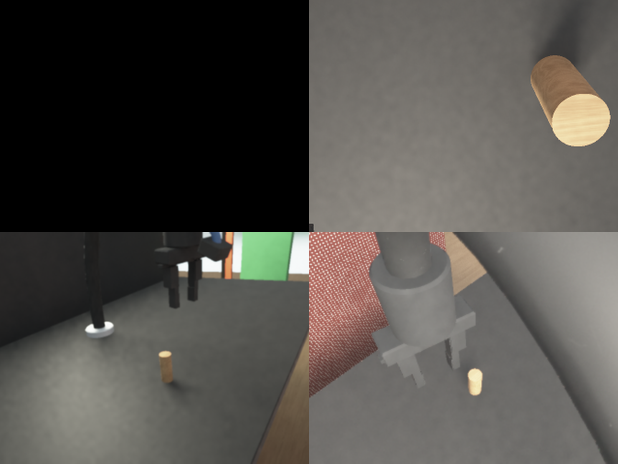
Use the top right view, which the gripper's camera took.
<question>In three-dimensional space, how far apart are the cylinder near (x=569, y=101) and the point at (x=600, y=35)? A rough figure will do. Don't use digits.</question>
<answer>seventy-one millimetres</answer>
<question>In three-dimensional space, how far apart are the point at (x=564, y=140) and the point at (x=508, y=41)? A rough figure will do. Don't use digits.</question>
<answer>seventy-two millimetres</answer>
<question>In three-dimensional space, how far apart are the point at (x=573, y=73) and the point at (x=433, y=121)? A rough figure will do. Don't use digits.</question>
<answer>eighty-six millimetres</answer>
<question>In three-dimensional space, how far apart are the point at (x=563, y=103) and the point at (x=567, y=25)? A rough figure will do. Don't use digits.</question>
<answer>sixty-eight millimetres</answer>
